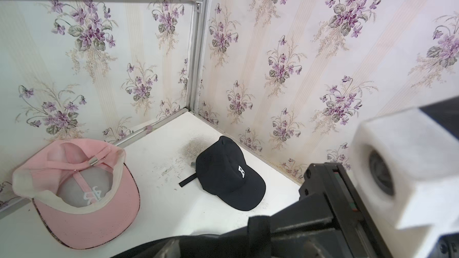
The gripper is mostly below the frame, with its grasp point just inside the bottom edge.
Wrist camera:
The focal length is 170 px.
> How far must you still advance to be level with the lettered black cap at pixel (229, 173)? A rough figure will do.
Around 0.35 metres.
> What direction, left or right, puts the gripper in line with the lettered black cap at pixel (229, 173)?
Left.
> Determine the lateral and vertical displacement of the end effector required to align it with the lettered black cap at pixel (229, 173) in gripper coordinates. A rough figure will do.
0.04 metres left; 0.20 metres down.
